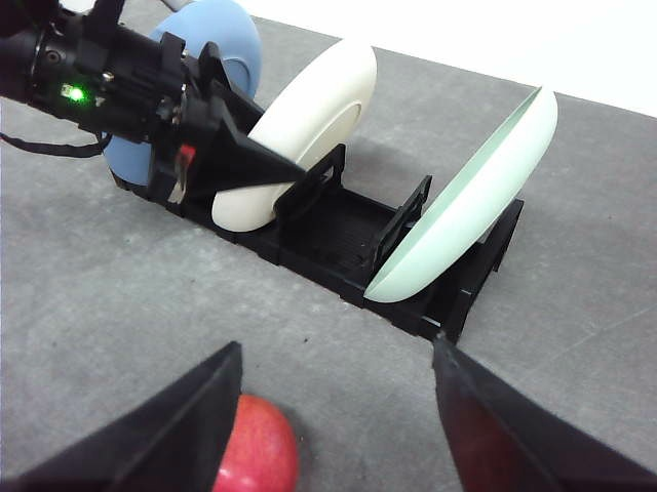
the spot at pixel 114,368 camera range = 36.1 cm
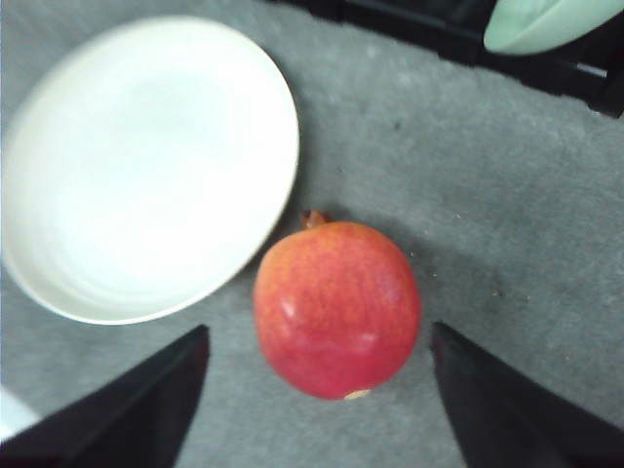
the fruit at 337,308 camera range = 16.9 cm
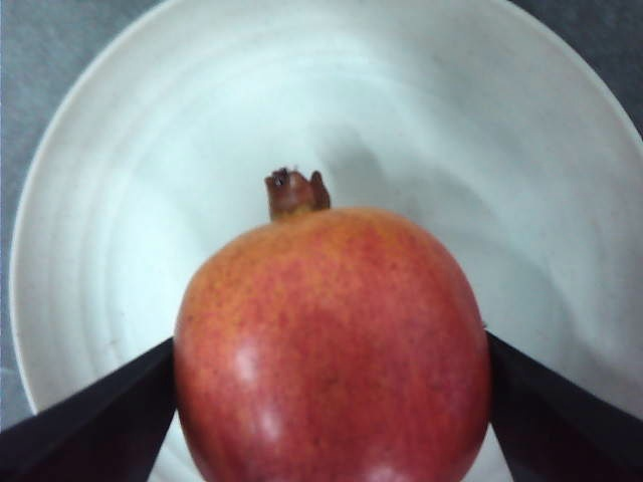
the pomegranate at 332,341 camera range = 8.3 cm
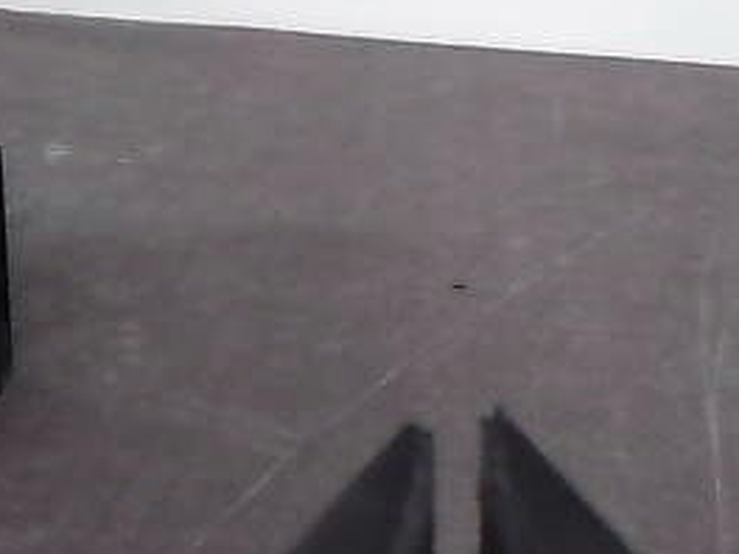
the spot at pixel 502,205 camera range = 54.8 cm
